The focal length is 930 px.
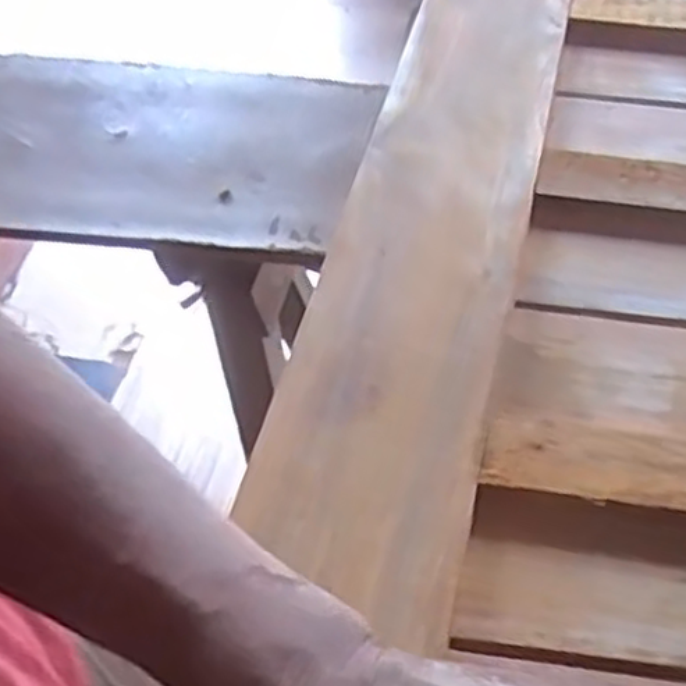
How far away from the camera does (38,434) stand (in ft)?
1.144

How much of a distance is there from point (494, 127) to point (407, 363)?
21.4 centimetres

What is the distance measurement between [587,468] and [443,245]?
176 mm

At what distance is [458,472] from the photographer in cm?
46.5

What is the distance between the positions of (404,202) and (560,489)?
0.228m

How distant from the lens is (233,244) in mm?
656

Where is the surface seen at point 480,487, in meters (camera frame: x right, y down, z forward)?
(0.070, 0.073, 0.461)

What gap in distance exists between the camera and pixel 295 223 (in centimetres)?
65.4

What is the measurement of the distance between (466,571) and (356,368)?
133 mm

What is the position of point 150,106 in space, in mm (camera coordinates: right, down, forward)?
(-138, -179, 751)

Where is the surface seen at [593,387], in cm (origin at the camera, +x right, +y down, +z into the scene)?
(14.1, 2.5, 50.3)

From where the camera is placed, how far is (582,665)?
407 mm

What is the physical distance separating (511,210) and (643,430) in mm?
177

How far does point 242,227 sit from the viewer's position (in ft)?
2.178

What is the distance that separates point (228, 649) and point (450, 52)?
1.663 ft

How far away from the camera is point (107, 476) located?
34.8cm

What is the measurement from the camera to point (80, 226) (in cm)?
68.4

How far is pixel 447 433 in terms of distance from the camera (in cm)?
47.8
